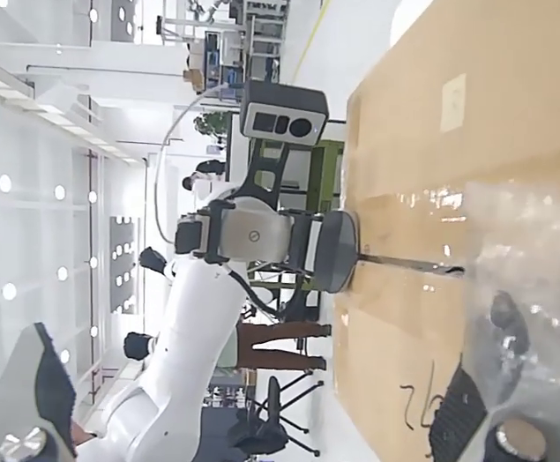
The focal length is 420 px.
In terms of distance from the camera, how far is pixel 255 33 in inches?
211.12

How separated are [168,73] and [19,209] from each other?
2.48m

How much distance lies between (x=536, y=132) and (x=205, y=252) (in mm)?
221

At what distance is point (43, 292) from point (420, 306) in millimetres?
6239

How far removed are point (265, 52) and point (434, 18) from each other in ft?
18.49

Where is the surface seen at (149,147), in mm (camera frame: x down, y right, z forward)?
(-1223, -1998, 6449)

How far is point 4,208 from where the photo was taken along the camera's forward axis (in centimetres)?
489.4

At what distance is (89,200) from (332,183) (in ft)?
18.30

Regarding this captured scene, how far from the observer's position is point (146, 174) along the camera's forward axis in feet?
20.94

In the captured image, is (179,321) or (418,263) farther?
(179,321)

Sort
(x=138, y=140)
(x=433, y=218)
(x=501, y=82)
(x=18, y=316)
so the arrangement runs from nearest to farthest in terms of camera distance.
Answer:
(x=501, y=82), (x=433, y=218), (x=18, y=316), (x=138, y=140)

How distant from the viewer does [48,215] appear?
5.64 m

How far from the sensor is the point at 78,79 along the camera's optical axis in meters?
5.36

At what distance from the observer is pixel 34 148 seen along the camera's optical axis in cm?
548.5

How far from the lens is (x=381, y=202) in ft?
0.84

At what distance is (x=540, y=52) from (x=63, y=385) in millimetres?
163

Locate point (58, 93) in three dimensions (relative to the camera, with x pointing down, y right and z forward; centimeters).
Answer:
(-163.9, -267.7, 519.0)

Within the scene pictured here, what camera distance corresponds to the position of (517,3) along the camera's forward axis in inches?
5.65

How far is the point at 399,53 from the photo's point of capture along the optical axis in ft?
0.78

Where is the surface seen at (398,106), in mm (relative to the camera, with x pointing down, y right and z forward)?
(-66, 61, 237)

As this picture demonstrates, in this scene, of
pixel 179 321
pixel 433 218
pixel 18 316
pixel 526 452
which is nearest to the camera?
pixel 526 452

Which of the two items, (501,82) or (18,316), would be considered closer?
(501,82)

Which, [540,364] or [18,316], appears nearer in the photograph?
[540,364]
